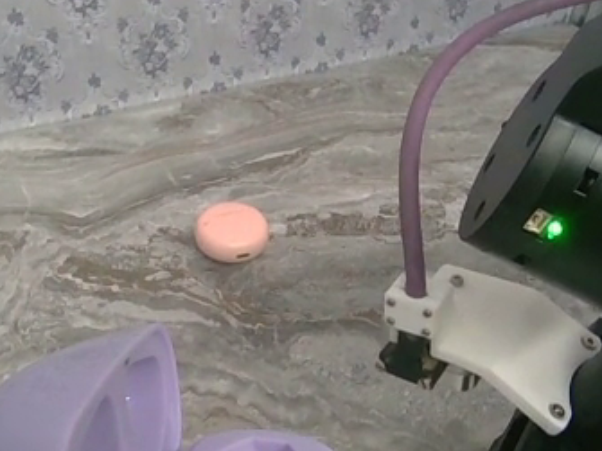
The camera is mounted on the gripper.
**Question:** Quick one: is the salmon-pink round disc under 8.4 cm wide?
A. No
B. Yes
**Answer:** B

